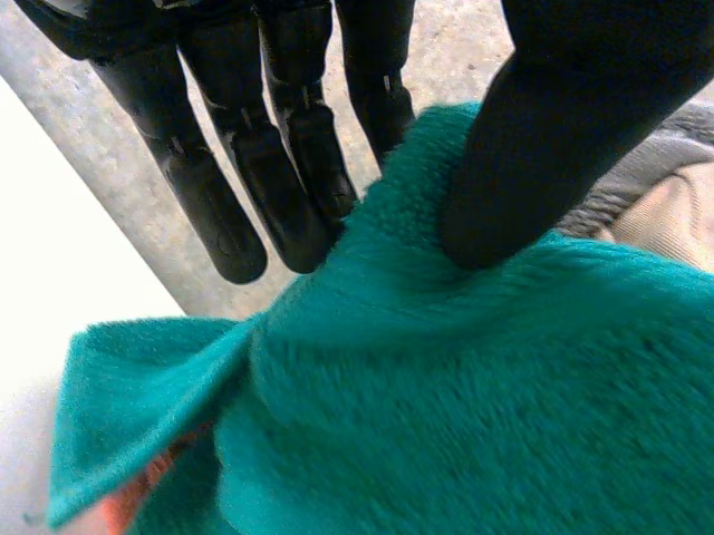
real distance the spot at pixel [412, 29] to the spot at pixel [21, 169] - 39.6 centimeters
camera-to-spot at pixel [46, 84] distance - 43.5 centimeters
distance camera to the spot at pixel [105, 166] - 44.7 centimeters
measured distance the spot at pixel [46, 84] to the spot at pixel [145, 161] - 11.9 centimeters
